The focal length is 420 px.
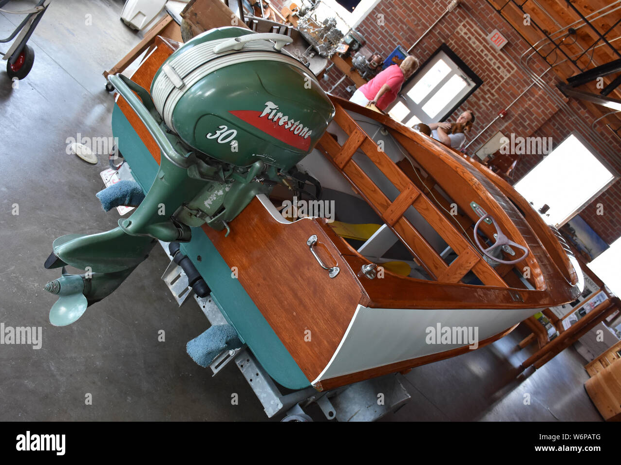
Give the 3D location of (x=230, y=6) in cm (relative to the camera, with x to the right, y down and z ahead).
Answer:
(-85, -238, 436)

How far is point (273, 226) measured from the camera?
1.51m

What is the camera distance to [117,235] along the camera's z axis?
1.59m

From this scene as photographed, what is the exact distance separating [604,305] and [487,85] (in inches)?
149

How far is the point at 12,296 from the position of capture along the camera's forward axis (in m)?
1.71

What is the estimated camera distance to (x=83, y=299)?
1535 mm

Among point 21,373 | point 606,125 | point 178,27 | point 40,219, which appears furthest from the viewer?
point 606,125

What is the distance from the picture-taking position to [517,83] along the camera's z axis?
6240 mm

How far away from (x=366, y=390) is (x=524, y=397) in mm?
2300

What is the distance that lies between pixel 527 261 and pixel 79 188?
8.73ft

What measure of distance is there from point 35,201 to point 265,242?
53.9 inches

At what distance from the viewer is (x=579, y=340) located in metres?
5.25

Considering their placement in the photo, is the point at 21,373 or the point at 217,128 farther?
the point at 21,373

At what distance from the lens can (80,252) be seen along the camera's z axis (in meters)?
1.52

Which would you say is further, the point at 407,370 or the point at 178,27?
the point at 178,27

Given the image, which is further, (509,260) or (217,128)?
(509,260)

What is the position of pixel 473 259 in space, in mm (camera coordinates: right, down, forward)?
(780, 129, 1990)

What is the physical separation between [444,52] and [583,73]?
6.06ft

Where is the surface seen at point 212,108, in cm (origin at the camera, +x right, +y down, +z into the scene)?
(-30, -38, 128)

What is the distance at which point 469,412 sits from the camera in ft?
10.2

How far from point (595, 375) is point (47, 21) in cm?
636

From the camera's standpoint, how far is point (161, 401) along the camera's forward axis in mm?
1799

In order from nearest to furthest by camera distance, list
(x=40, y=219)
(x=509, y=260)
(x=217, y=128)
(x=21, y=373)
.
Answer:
1. (x=217, y=128)
2. (x=21, y=373)
3. (x=40, y=219)
4. (x=509, y=260)
